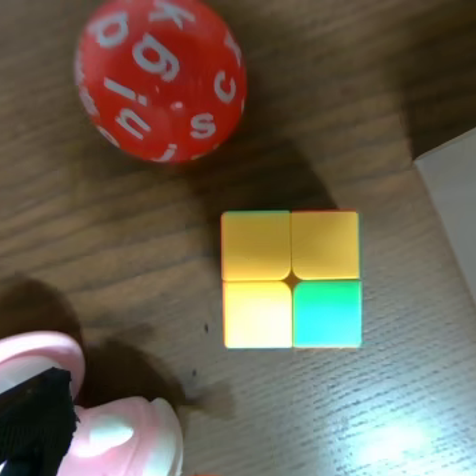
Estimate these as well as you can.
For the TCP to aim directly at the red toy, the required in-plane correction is 3.7 centimetres to the left and 6.3 centimetres up.
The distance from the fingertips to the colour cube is 6.4 centimetres.
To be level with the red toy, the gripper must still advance 8.0 centimetres.
